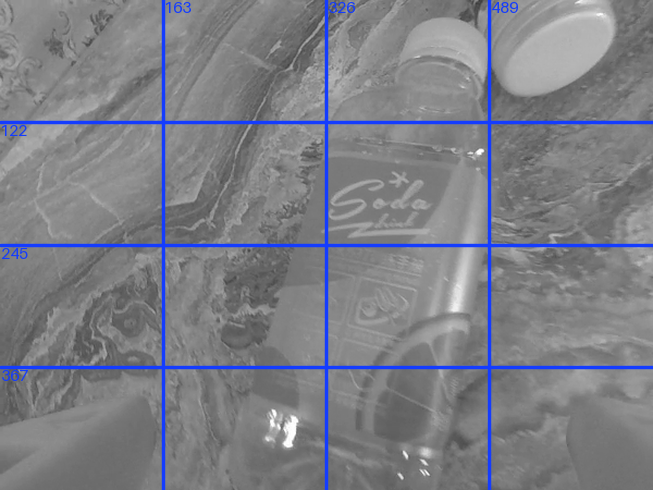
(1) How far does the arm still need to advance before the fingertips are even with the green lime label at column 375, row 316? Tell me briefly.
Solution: Looks like 2.3 cm.
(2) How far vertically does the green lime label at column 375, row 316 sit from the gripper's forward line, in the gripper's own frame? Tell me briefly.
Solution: 1.2 cm up in the tool frame.
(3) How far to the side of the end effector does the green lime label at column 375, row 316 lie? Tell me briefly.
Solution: Estimate: 0.4 cm right.
